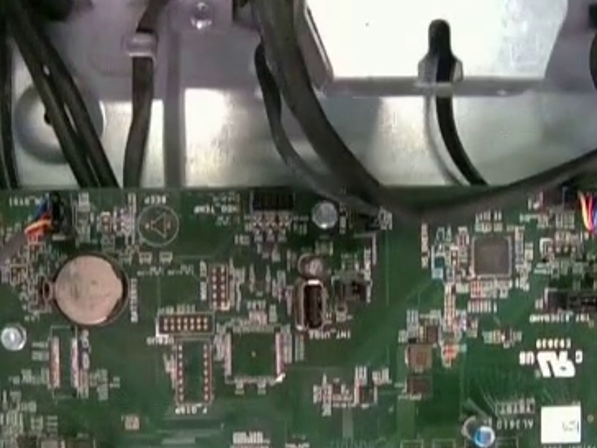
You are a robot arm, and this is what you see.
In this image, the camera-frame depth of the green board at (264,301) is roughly 8 inches.
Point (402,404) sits 8 inches from the camera.
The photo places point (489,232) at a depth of 8 inches.
